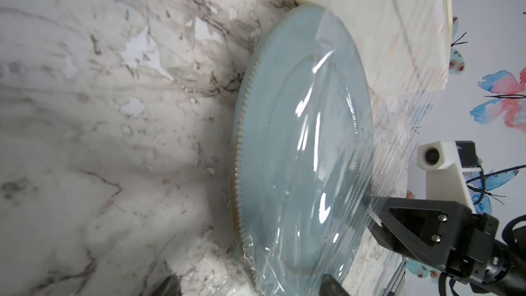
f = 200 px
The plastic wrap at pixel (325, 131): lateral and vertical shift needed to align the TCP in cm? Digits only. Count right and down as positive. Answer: 5.8, -4.6
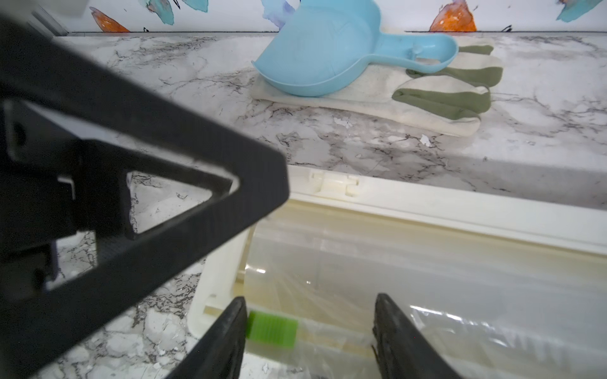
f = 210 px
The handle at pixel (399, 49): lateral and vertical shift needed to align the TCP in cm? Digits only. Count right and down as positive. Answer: 9.0, -10.9
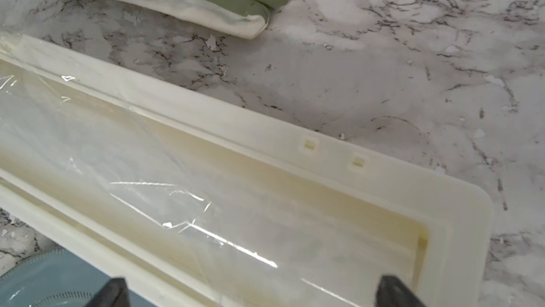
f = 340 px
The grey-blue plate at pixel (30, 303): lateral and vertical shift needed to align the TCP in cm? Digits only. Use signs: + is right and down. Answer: -15.1, 13.8
